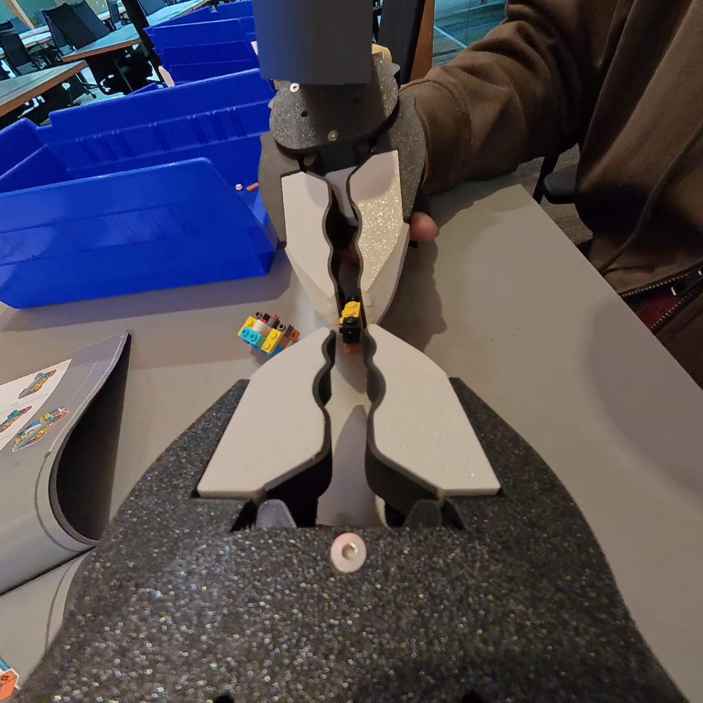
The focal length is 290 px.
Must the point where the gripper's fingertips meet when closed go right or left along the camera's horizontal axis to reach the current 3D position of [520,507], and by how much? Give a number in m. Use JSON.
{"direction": "right", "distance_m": 0.035}

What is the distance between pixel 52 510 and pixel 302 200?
0.196 metres

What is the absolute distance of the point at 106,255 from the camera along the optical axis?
24.3 cm

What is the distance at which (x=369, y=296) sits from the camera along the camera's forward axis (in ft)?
0.481

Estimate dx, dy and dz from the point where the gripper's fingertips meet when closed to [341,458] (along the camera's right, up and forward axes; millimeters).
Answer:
(-5, -70, 23)

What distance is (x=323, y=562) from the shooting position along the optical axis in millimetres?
49

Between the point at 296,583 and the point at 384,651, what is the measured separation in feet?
0.050

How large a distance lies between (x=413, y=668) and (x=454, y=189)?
349mm

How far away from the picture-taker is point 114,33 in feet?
10.282

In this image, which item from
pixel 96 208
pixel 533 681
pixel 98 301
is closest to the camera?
pixel 533 681

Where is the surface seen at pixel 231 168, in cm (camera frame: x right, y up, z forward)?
(-14.9, 22.8, 36.7)

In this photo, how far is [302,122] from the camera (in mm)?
162

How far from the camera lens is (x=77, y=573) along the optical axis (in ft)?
0.447

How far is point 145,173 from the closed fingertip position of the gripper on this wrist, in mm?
170

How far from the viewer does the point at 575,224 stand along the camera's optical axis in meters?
1.257

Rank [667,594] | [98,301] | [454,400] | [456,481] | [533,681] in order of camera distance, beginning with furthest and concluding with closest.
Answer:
[98,301] → [667,594] → [454,400] → [456,481] → [533,681]

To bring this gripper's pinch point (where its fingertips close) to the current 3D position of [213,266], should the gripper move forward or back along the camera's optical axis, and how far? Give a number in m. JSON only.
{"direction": "forward", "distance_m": 0.114}

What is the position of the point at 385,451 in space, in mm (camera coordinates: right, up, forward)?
(8, -24, 72)

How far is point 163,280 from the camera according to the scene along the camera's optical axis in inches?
10.67

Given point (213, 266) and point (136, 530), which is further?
point (213, 266)

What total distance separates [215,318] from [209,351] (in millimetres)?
36

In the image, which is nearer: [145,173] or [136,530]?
[136,530]

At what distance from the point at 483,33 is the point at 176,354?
5295 millimetres

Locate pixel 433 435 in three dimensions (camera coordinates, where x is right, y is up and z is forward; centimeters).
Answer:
(2.1, -2.2, 7.6)

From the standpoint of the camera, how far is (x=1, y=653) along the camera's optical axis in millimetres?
119

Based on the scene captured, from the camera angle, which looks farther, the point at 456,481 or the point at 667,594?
the point at 667,594

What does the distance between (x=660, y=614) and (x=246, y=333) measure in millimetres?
236
